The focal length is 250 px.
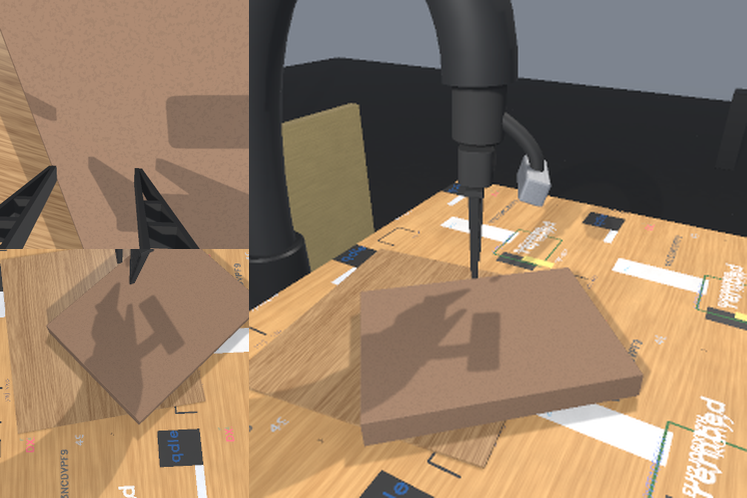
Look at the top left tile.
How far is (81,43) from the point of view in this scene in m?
0.117

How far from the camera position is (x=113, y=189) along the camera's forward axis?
0.141 metres

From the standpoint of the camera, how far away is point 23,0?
0.365 ft

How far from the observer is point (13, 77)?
0.148 meters

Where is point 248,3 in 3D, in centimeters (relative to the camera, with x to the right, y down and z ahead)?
(5.5, -5.4, 11.4)

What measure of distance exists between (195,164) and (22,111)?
108mm

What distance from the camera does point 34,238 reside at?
0.183 metres

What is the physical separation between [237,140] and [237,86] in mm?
29

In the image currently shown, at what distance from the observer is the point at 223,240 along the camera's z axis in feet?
0.502

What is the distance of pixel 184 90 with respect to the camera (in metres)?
0.125

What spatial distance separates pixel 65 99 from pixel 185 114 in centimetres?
6.1

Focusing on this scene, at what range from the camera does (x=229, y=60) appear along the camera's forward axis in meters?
0.121

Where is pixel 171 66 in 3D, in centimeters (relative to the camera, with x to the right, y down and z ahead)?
(2.2, -2.8, 12.2)

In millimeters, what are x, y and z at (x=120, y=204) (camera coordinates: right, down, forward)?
(-2, 46, 144)

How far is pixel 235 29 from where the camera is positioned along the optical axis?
0.385 ft
